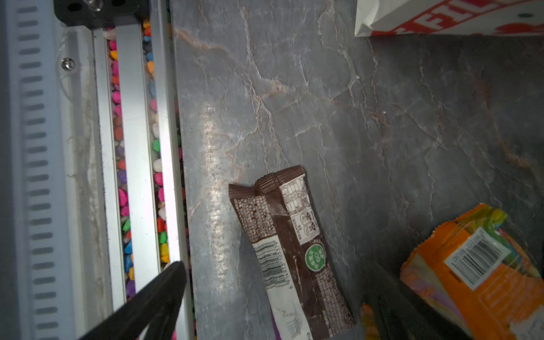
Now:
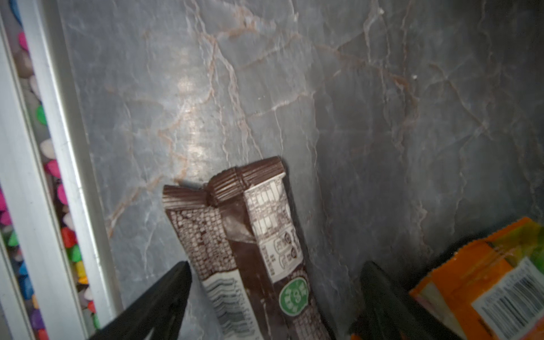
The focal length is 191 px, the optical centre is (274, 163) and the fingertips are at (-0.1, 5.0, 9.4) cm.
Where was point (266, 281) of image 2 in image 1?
[296, 242]
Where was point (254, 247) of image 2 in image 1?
[287, 219]
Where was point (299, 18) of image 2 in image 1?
[309, 84]
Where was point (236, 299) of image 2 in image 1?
[276, 255]
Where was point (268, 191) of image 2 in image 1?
[295, 185]
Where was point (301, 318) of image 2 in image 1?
[321, 274]
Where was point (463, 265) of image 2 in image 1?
[438, 238]
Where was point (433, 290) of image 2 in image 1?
[419, 257]
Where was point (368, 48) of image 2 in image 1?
[352, 97]
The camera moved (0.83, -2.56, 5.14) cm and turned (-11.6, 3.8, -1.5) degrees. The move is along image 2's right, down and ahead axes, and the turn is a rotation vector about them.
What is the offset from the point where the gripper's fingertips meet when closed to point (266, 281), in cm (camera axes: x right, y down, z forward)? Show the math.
Match in image 1: (296, 242)
Lens distortion: small
Without the rotation = (296, 242) rotated by (11.6, -3.8, 1.5) degrees = (281, 200)
Disparity in y = 200 - 281 = -81 px
Pixels from centre = 200 - 163 = 37 px
Depth = (focal length · move down - pixels from centre · move ahead) / disparity = (191 · (-2.56) - 37 · 5.14) / (-81) = (-488.96 - 190.18) / (-81) = -679.14 / (-81) = 8.4 cm
Right of the camera ≈ -0.4 cm
Down from the camera ≈ 4.8 cm
From the fingertips = (right, down, depth) - fingertips = (-0.4, 4.8, 8.4) - (-0.1, 5.0, 9.4) = (-0.3, -0.2, -1.0) cm
Between the fingers? yes
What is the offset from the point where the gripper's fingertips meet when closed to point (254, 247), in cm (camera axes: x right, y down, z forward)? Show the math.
Match in image 1: (287, 219)
Lens distortion: small
Without the rotation = (287, 219) rotated by (11.6, -3.8, 1.5) degrees = (273, 179)
Disparity in y = 179 - 247 = -68 px
Pixels from centre = 179 - 163 = 16 px
Depth = (focal length · move down - pixels from centre · move ahead) / disparity = (191 · (-2.56) - 16 · 5.14) / (-68) = (-488.96 - 82.24) / (-68) = -571.2 / (-68) = 8.4 cm
Right of the camera ≈ -0.9 cm
Down from the camera ≈ 3.5 cm
From the fingertips = (right, down, depth) - fingertips = (-0.9, 3.5, 8.4) - (-0.1, 5.0, 9.4) = (-0.8, -1.5, -1.0) cm
Between the fingers? no
